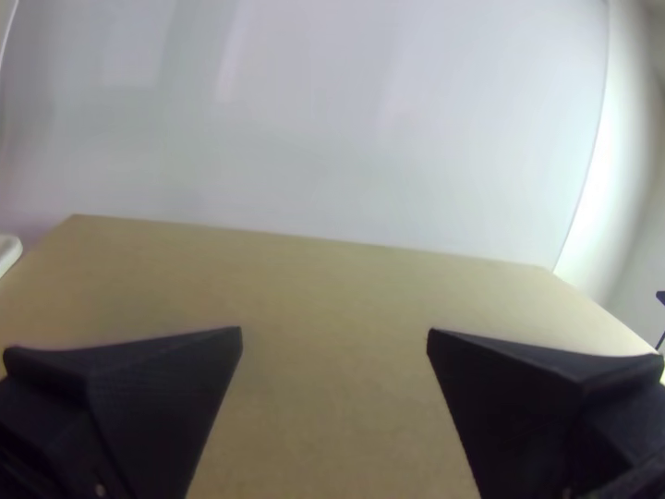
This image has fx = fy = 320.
the surface at (533,313) or the surface at (422,122) nearer to camera
the surface at (533,313)
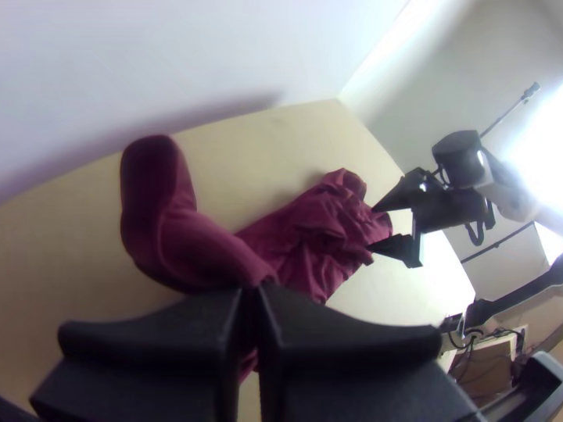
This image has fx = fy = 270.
the surface at (72,310) or the surface at (242,171) nearer to camera
the surface at (72,310)
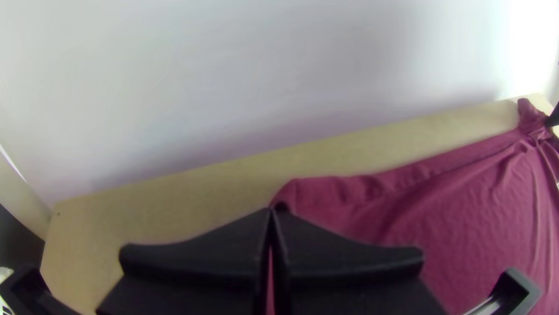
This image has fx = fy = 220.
the surface at (229,198) or the surface at (155,173) nearer to camera
the surface at (229,198)
